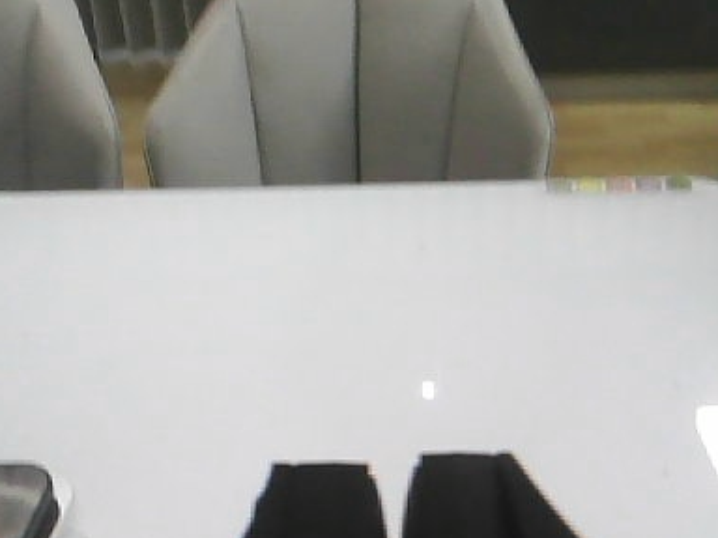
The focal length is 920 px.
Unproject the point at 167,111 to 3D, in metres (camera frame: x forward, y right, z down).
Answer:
(1.103, -0.228, -0.188)

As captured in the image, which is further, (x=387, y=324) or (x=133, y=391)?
(x=387, y=324)

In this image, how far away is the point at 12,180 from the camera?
46.78 inches

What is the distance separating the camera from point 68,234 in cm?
82.8

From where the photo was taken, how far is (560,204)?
84.3 cm

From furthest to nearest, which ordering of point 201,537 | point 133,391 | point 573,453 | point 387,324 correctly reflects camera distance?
point 387,324 → point 133,391 → point 573,453 → point 201,537

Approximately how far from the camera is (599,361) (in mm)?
619

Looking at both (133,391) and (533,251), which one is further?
(533,251)

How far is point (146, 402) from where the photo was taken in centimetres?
59.8

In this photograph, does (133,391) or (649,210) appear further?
(649,210)

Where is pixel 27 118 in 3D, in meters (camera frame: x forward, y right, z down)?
(1.153, -0.410, -0.186)

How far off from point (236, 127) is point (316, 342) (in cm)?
56.7

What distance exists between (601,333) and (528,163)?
436mm

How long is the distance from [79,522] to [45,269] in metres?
0.314

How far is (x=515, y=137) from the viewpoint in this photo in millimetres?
1059

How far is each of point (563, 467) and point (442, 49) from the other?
0.712 metres

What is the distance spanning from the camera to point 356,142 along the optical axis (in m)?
1.203

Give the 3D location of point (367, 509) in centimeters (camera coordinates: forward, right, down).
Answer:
(10.9, 0.1, 2.8)

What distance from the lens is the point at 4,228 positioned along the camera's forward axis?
2.761ft

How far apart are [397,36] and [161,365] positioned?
0.652 meters

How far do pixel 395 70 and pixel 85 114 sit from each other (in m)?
0.380

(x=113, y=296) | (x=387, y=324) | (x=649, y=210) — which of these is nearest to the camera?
(x=387, y=324)

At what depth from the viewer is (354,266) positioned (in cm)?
75.3
